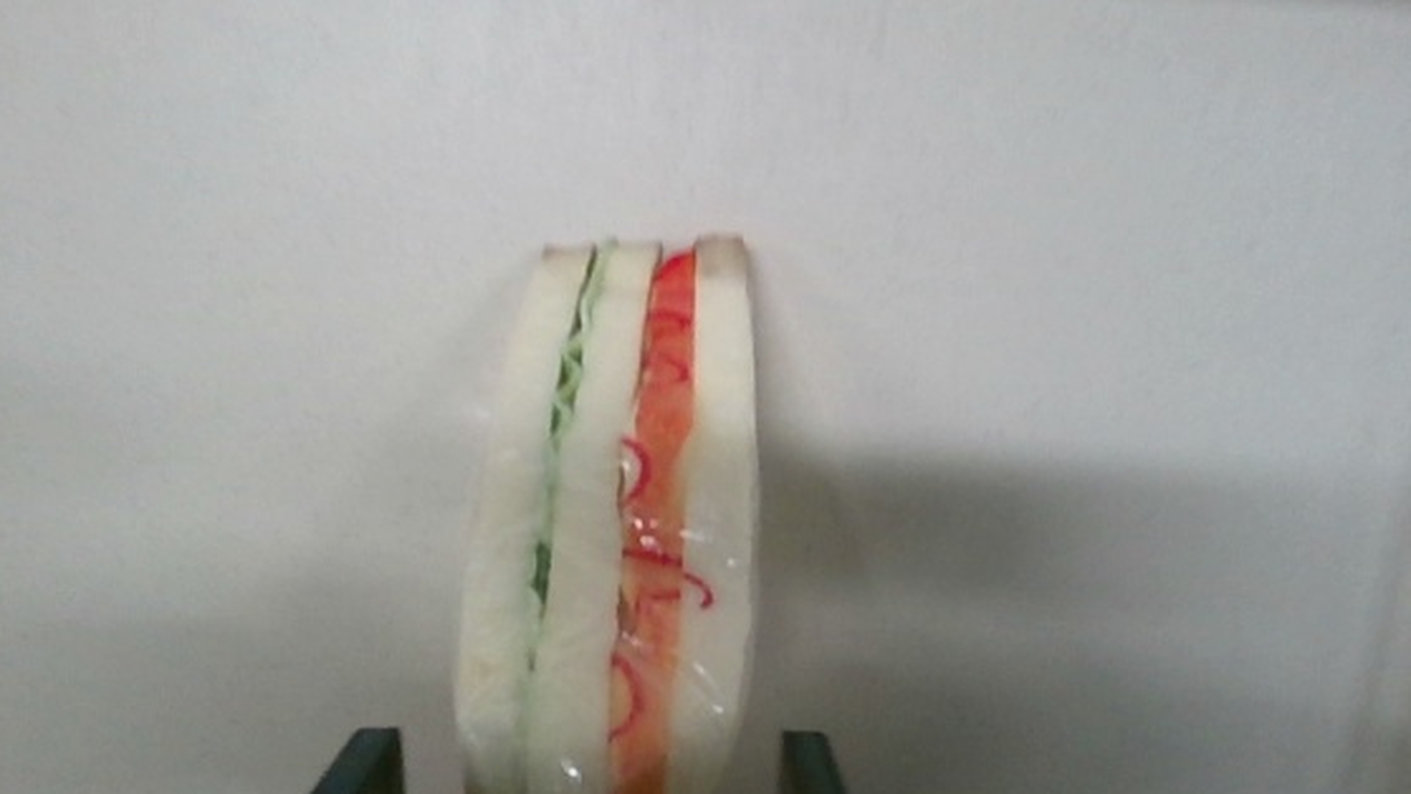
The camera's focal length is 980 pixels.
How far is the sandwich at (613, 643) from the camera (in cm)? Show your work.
Real size: about 5.0 cm
Edge pixels: (456, 639), (752, 647)
Apparent size = sqrt((752 - 456)^2 + (647 - 639)^2) = 296 px
Depth = focal length * real size / apparent size = 980 * 5.0 / 296 = 16.6 cm
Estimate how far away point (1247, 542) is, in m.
0.228
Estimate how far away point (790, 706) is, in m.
0.242
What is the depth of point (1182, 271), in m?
0.217
